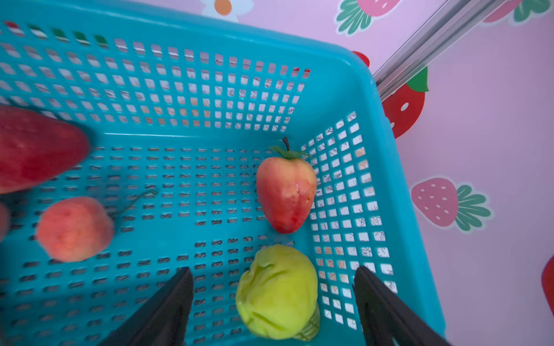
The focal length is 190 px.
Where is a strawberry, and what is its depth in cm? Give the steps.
Location: (285, 195)
Edge pixels: (258, 196), (315, 175)
Size in the image = √((315 - 258)² + (196 - 175)²) = 61 px
Actual size ≈ 5.9 cm
Distance from the camera = focal length × actual size / size in the image = 190 × 5.9 / 61 = 18.4 cm
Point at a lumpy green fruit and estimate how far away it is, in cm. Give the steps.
Location: (277, 293)
Edge pixels: (236, 292), (317, 292)
Size in the image = 317 - 236 = 81 px
Actual size ≈ 6.5 cm
Distance from the camera = focal length × actual size / size in the image = 190 × 6.5 / 81 = 15.2 cm
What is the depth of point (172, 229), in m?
0.181
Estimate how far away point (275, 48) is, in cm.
15.0
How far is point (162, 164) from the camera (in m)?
0.195
